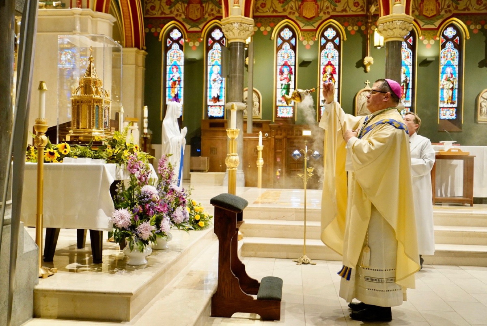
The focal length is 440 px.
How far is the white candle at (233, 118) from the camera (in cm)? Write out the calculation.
Edge pixels: (233, 104), (233, 129)
Physical size ≈ 31.1 cm
Size in the image = 129 - 104 = 25 px
Distance = focal length × physical size / size in the image = 440 × 31.1 / 25 = 547.4 cm
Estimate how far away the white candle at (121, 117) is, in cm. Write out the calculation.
Edge pixels: (122, 105), (120, 132)
Physical size ≈ 34.9 cm
Size in the image = √((122 - 120)² + (132 - 105)²) = 27 px
Distance = focal length × physical size / size in the image = 440 × 34.9 / 27 = 568.7 cm
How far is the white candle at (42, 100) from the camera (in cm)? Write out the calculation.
Edge pixels: (42, 80), (42, 119)
Physical size ≈ 27.0 cm
Size in the image = 119 - 80 = 39 px
Distance = focal length × physical size / size in the image = 440 × 27.0 / 39 = 304.6 cm
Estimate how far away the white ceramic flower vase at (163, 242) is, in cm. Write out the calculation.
Edge pixels: (151, 246), (171, 239)
Physical size ≈ 19.2 cm
Size in the image = √((171 - 151)² + (246 - 239)²) = 21 px
Distance = focal length × physical size / size in the image = 440 × 19.2 / 21 = 402.3 cm
